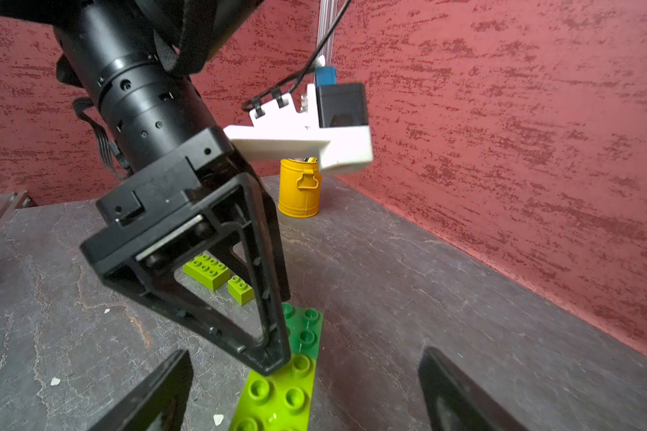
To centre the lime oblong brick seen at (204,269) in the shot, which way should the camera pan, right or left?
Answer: left
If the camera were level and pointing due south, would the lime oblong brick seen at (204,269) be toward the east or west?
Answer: east
